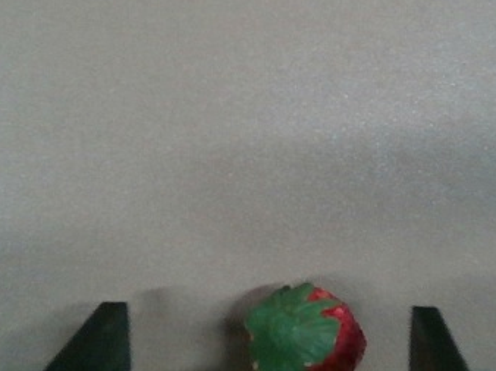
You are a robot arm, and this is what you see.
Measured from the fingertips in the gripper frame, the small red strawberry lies 1.0 centimetres right, 1.2 centimetres up and 2.0 centimetres back.
